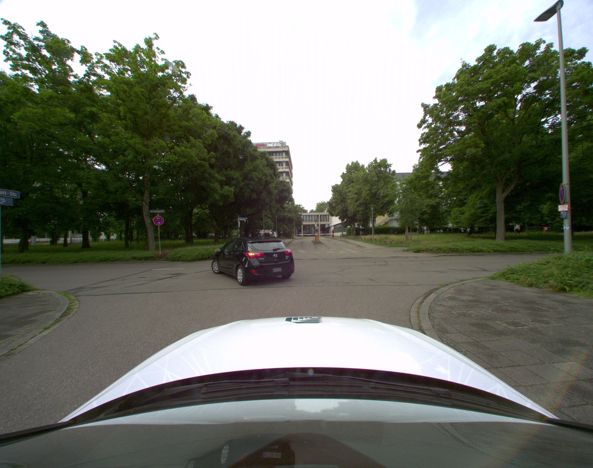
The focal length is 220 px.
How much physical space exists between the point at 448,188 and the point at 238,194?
17153 mm

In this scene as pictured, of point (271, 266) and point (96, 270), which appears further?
point (96, 270)

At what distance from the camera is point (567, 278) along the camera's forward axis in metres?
5.27

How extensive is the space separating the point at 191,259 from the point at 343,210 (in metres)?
29.0

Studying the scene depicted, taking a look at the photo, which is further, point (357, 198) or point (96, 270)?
point (357, 198)

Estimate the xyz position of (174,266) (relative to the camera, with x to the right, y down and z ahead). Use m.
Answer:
(-6.68, 1.79, 11.77)

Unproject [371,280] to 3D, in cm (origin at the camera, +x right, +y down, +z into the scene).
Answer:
(225, 152, 709)

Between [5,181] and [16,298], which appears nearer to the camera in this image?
[16,298]

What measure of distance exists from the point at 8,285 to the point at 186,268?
5341 mm

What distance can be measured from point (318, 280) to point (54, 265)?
17.8 m

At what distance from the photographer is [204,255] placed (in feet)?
47.2

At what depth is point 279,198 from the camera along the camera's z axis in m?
27.7

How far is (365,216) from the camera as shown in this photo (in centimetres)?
3358

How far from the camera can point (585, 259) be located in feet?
18.4

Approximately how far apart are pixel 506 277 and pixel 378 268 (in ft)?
12.9

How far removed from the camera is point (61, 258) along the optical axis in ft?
47.8

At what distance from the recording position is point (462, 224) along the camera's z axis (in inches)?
936

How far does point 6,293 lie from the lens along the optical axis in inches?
239

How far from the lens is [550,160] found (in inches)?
676

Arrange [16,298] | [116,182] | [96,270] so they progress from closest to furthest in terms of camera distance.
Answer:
1. [16,298]
2. [96,270]
3. [116,182]

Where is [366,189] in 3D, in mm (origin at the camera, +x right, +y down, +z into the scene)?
(9707, -6252, 32519)

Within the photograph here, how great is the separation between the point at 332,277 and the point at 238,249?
10.8 feet

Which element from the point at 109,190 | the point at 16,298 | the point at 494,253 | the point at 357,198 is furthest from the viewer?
the point at 357,198
